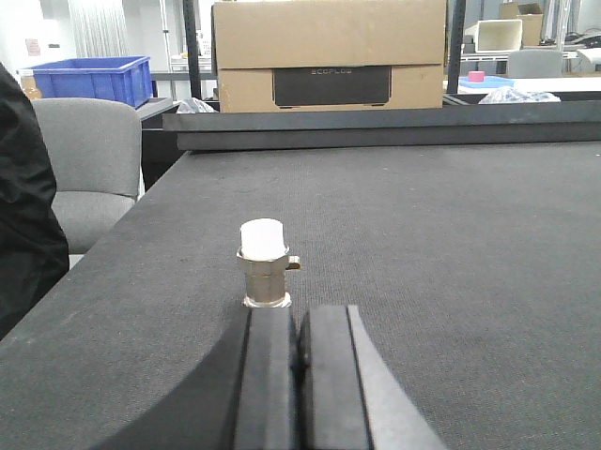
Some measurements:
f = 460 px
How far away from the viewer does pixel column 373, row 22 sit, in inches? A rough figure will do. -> 36 in
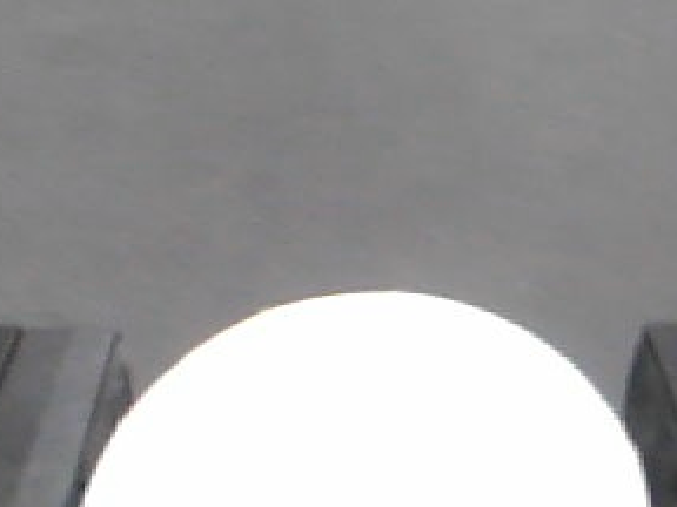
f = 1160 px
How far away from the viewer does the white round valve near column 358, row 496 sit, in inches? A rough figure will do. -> 5 in
